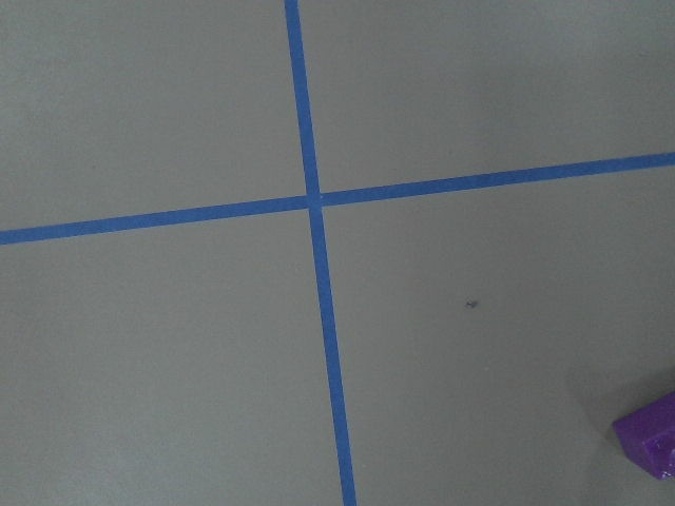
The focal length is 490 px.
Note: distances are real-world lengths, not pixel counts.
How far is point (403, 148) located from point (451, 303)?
121 millimetres

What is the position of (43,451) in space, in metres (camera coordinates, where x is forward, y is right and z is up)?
(0.363, -0.219, -0.146)

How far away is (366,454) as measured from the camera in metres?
0.368

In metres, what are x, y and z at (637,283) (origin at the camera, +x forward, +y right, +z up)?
(0.370, 0.227, -0.021)

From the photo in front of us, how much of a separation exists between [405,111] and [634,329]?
23.9 cm

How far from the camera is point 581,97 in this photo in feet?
1.200

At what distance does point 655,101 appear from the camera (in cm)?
36.7

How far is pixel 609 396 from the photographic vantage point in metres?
0.371

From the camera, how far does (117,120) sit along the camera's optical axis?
0.358m

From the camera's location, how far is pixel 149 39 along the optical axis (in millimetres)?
357

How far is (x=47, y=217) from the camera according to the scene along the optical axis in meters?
0.359

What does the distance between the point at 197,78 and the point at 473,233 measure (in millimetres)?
233

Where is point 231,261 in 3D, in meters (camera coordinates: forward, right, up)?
(0.363, -0.079, -0.005)

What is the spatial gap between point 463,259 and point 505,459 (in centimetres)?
15.5

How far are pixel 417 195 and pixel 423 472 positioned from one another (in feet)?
0.685

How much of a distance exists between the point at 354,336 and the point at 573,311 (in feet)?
0.544

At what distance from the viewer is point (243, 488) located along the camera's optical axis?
0.367 metres

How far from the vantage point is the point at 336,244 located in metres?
0.364
